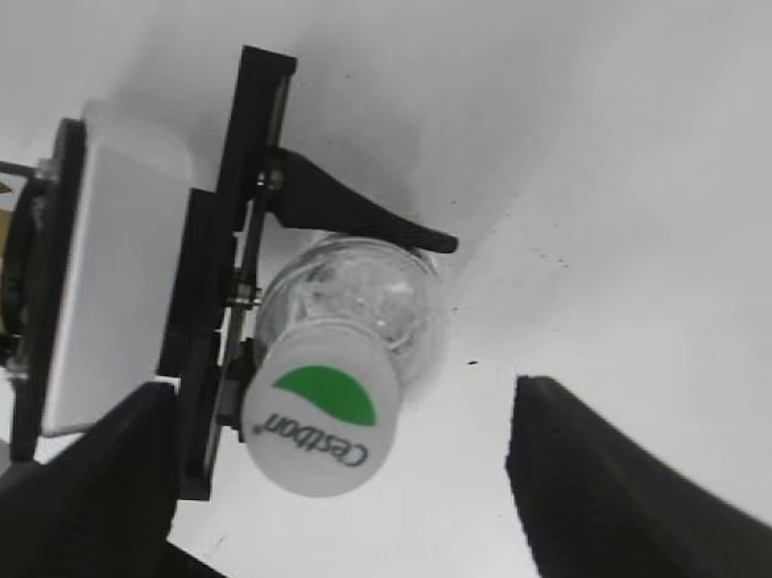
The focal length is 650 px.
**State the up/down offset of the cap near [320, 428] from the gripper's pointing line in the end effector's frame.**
0.001 metres up

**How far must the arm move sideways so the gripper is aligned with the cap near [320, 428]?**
0.005 metres left

